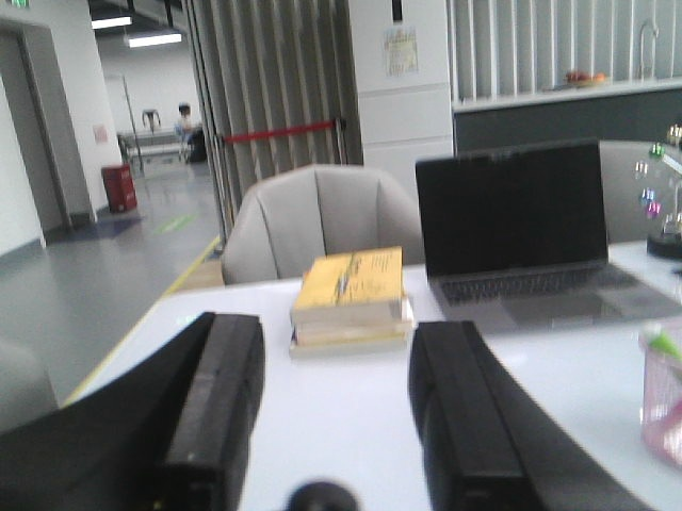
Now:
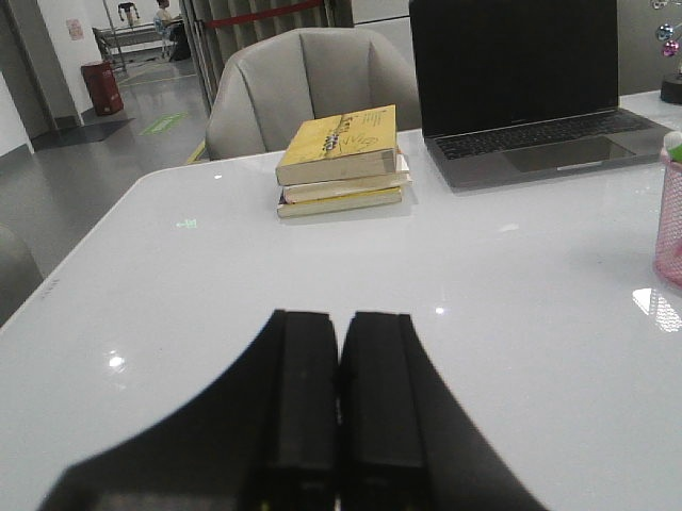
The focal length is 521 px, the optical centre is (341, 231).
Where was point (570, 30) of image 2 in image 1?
[560, 192]
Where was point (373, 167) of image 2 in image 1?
[380, 314]
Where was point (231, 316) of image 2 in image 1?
hidden
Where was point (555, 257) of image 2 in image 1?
hidden
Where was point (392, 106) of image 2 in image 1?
[398, 251]
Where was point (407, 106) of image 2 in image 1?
[412, 241]
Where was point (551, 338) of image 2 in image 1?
out of view
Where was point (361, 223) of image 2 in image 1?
[368, 369]
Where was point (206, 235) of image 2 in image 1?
hidden
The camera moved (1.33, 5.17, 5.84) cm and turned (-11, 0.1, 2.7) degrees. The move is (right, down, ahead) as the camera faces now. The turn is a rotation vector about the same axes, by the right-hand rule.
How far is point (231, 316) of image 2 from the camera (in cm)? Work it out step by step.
In image 1: hidden, so can't triangulate
Depth: about 46.4 cm
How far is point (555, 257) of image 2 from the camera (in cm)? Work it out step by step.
In image 1: hidden, so can't triangulate
Depth: about 47.1 cm
